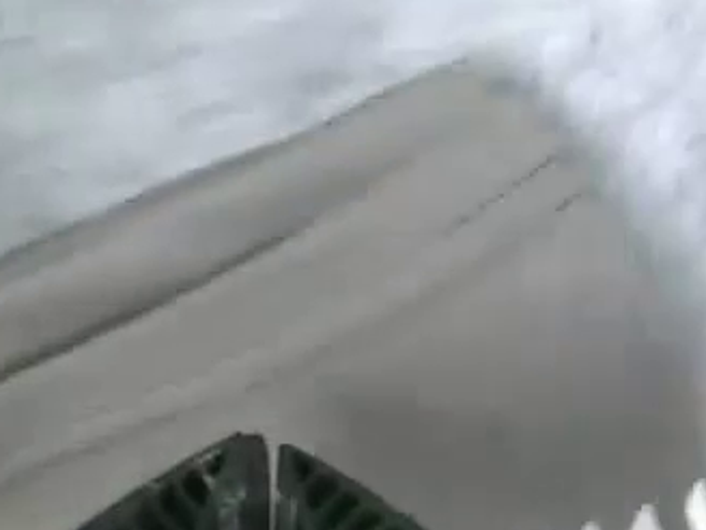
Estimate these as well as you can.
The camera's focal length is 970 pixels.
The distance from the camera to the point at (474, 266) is 16.2 centimeters.
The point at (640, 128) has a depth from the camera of 16.8 centimeters.
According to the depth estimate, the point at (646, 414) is 17.0 centimeters from the camera.
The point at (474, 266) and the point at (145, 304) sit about 5.5 centimeters from each other.
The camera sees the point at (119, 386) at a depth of 15.9 centimeters.
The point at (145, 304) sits 15.9 centimeters from the camera.
